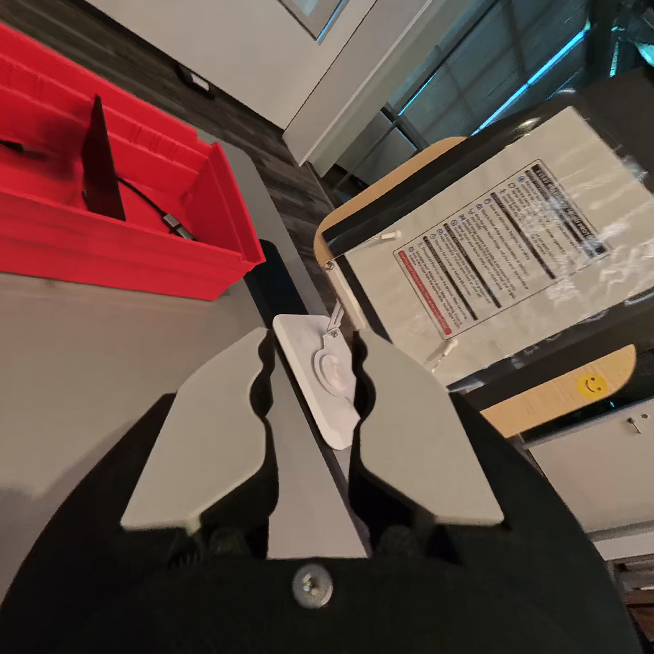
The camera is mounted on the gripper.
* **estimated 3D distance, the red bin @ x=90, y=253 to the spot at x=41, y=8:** 2532 mm
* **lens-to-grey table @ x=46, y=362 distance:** 276 mm
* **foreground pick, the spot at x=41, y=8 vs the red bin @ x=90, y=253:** the red bin @ x=90, y=253
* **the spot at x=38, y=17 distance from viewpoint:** 1772 mm
